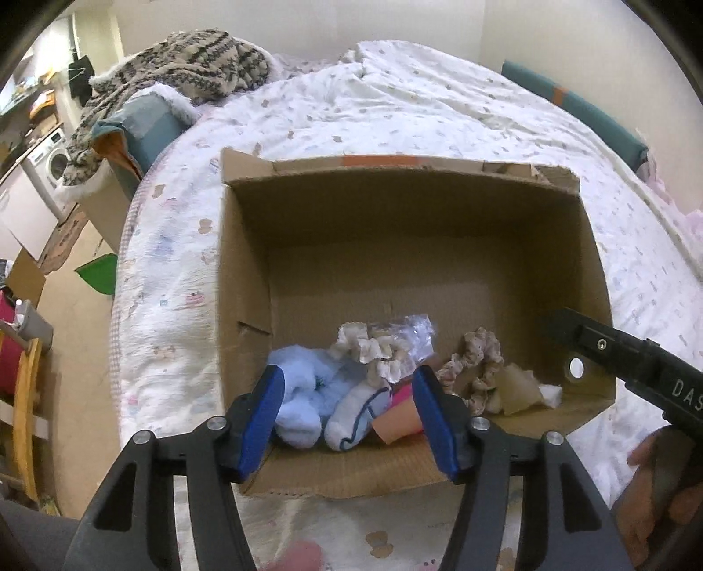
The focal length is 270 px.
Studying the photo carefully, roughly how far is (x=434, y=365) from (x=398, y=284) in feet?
0.257

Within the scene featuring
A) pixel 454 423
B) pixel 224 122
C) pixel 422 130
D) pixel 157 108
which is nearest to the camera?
pixel 454 423

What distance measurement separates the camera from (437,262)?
0.245 m

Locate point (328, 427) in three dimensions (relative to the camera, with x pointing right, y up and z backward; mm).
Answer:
(-14, -89, -172)

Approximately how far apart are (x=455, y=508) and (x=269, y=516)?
152 millimetres

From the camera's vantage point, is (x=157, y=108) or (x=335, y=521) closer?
(x=335, y=521)

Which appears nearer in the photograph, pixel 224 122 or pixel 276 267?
pixel 276 267

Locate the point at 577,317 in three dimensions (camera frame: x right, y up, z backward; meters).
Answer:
(0.122, -0.010, -0.106)

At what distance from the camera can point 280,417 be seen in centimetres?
14.9

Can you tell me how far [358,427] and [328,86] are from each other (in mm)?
917

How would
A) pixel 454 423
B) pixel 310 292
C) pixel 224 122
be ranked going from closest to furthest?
pixel 454 423 < pixel 310 292 < pixel 224 122

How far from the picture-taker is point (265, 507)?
160 millimetres

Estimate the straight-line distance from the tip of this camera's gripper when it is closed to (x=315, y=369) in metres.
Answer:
0.062

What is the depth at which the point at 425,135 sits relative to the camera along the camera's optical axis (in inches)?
18.67

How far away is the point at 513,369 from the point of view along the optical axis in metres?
0.192

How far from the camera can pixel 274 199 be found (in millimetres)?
164

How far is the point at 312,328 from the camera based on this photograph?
229 millimetres

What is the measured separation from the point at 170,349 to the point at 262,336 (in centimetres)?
12.1

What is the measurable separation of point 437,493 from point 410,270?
0.201 metres

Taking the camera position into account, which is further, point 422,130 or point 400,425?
point 422,130

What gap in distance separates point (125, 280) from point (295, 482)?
0.964ft

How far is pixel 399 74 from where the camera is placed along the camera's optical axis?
79.3 cm

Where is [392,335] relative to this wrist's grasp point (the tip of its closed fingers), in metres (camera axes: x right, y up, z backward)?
(0.032, 0.009, -0.059)

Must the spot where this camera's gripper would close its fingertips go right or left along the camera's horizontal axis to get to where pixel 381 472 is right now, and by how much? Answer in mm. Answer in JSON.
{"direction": "right", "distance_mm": 20}

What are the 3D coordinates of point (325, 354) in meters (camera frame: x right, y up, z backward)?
(-0.017, -0.042, -0.200)

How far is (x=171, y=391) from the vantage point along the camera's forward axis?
0.683 ft

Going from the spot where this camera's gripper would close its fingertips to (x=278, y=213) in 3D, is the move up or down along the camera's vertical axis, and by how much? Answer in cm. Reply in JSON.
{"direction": "up", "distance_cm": 9.6}
